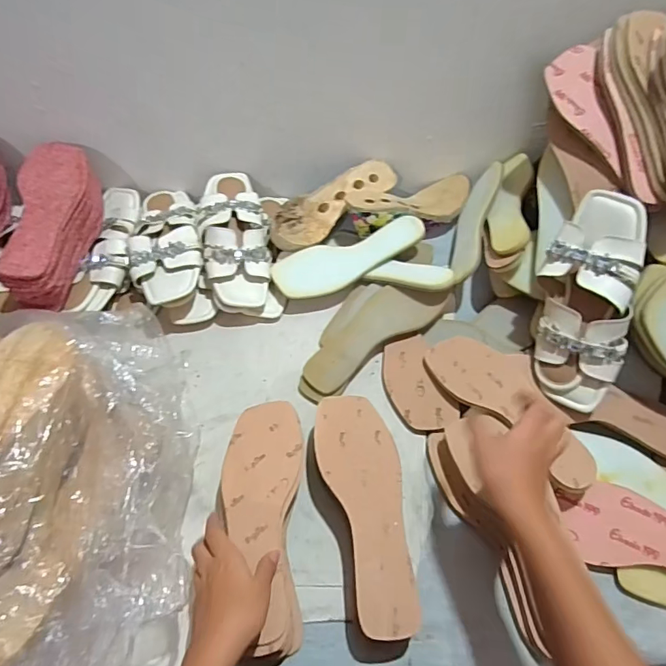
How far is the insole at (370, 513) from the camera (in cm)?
50.8
